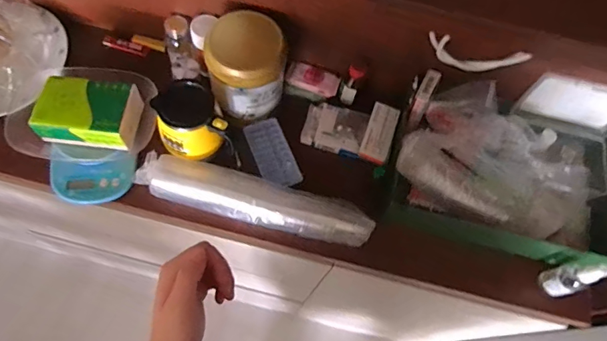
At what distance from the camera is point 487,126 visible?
0.701m

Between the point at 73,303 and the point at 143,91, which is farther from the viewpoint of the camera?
the point at 73,303

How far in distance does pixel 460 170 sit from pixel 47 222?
4.081 feet

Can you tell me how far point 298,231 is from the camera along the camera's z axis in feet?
2.229

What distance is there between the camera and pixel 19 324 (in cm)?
138.6

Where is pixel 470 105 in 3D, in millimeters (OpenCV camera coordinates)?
(267, -105, 721)

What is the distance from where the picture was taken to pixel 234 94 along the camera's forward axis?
27.00 inches

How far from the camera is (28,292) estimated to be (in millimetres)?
1388

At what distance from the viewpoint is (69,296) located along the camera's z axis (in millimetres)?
1424

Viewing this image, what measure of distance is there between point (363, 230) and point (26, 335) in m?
1.296

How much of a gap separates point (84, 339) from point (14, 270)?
1.071ft

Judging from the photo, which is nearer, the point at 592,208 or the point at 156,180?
the point at 156,180

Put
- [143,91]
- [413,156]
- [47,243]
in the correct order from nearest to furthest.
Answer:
[413,156]
[143,91]
[47,243]

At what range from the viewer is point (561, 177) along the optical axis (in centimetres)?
71.0

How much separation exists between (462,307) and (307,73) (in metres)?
0.922

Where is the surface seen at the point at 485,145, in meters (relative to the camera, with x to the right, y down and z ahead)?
(0.291, -0.041, 0.720)

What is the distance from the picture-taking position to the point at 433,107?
0.732 meters

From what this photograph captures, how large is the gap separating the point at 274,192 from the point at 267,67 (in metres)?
0.195

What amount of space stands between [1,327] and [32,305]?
109 mm

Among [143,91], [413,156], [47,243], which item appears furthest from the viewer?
[47,243]

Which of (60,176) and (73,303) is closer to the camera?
(60,176)

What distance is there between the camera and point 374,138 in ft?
2.443

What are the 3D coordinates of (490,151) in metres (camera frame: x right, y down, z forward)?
(0.300, -0.031, 0.724)
